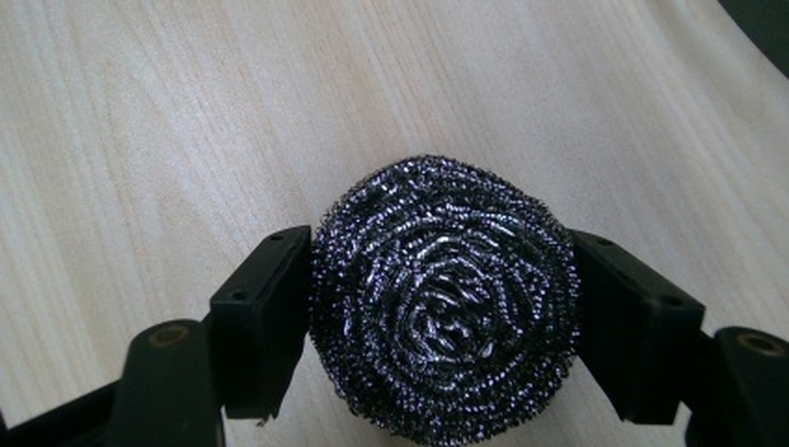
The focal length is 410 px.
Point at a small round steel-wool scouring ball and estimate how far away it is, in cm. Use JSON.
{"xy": [445, 321], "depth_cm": 6.7}
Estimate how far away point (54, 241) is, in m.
0.118
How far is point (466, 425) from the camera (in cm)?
6.9
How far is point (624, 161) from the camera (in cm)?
11.5
